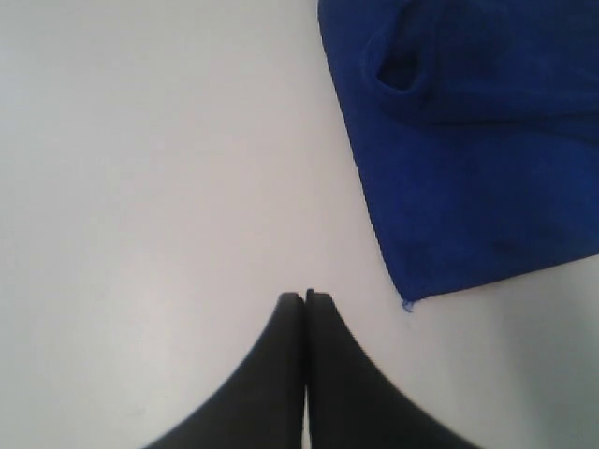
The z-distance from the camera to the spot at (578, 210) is 328 millimeters.
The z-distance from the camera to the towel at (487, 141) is 352 millimeters.
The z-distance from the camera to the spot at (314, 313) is 102 millimeters.
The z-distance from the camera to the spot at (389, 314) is 319 millimeters.
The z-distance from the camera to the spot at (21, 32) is 403 millimeters.
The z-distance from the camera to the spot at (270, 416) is 66 millimeters.
